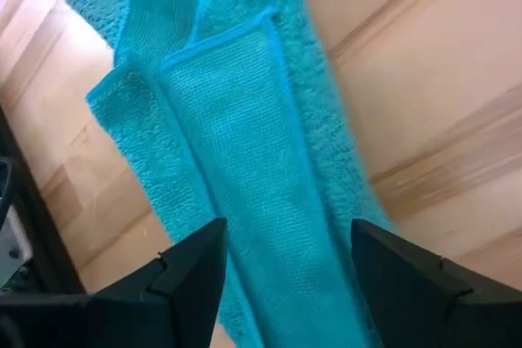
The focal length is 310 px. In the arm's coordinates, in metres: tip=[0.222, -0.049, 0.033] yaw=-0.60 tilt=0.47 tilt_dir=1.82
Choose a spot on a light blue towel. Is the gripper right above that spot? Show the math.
Light blue towel: at (214, 101)
Going straight down, the gripper lands at: (307, 218)
Error right in the picture ≈ -0.045 m
Error up in the picture ≈ 0.053 m
Picture right, in the arm's axes = (cos(yaw), sin(yaw)) = (cos(-0.60), sin(-0.60)) = (0.825, -0.565)
Picture up, in the arm's axes = (-sin(yaw), cos(yaw)) = (0.565, 0.825)
Move = error right × picture right + error up × picture up = -0.045 × (0.825, -0.565) + 0.053 × (0.565, 0.825) = (-0.007, 0.069) m
Goal = tip + move = (0.222, -0.049) + (-0.007, 0.069) = (0.215, 0.020) m
Distance to move = √((-0.007)² + 0.069²) = 0.069 m
Lined up (within 0.02 m)? 0.069 ≥ 0.02, so no
